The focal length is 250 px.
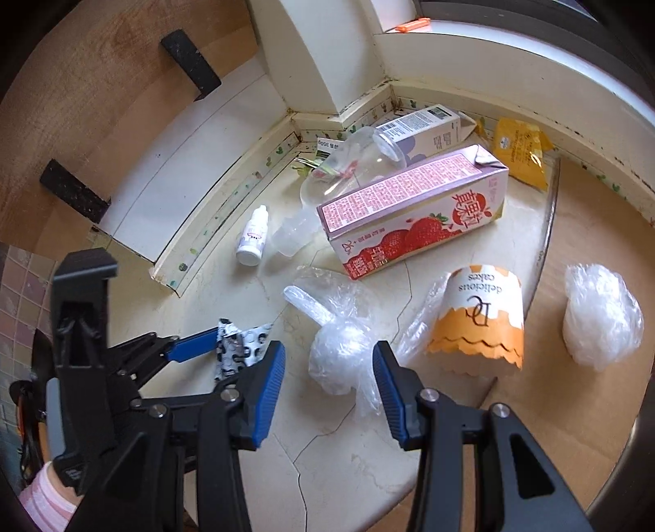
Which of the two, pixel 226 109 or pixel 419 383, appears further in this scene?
pixel 226 109

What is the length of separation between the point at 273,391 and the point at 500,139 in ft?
0.83

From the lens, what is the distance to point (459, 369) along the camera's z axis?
129 mm

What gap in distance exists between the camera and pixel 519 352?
3.59 inches

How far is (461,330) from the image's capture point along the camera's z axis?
10.4cm

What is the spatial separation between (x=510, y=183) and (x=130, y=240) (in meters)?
0.39

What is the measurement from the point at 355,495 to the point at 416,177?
0.22 meters

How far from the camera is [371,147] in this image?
7.70 inches

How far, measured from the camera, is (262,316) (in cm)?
21.0

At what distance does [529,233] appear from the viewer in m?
0.15

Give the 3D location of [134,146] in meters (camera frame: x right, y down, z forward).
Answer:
(-0.172, -0.120, 0.149)

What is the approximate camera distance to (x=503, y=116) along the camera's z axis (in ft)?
0.55

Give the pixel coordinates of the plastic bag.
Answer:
(340, 360)

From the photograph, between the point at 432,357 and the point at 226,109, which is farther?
the point at 226,109

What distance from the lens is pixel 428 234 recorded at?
0.16 m

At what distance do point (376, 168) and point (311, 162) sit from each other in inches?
2.64

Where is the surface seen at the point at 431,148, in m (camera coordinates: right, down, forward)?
(0.100, -0.129, 0.204)

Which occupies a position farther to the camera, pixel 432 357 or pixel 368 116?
pixel 368 116
